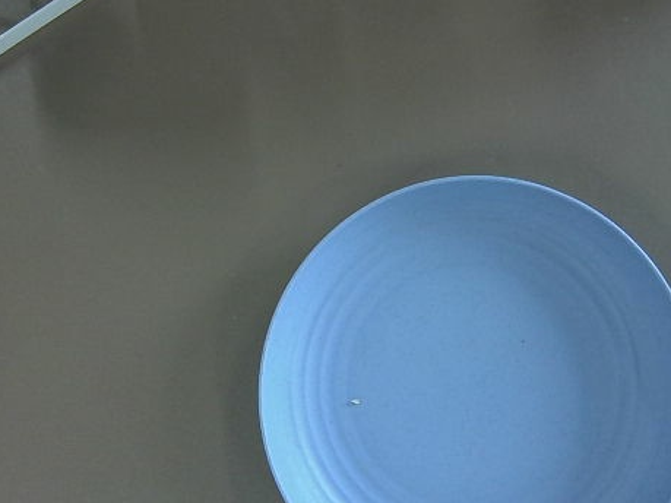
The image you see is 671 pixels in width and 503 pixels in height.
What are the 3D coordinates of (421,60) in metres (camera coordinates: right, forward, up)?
(0.049, 0.384, 0.109)

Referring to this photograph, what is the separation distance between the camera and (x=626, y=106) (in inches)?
14.81

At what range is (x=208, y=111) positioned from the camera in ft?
1.284

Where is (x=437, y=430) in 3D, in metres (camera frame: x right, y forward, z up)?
(0.056, 0.376, -0.098)

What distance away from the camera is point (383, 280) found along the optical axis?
14.84 inches

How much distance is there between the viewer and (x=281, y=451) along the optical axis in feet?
1.201

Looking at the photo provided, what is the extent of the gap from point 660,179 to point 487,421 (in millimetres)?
165

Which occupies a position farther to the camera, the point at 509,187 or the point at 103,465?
the point at 103,465

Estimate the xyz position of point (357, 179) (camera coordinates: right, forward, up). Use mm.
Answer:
(12, 386, 41)

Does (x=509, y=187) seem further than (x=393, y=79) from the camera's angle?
No

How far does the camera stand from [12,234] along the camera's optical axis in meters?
0.397

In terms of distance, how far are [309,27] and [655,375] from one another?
10.61 inches

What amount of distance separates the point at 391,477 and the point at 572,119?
0.223 metres

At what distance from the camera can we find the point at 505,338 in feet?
1.228

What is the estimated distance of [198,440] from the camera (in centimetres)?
38.8

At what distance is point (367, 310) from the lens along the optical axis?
37.8 cm

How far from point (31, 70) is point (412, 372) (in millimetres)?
282

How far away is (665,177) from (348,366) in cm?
20.5

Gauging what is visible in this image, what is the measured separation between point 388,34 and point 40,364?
275 mm

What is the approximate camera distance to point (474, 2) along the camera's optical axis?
383 millimetres
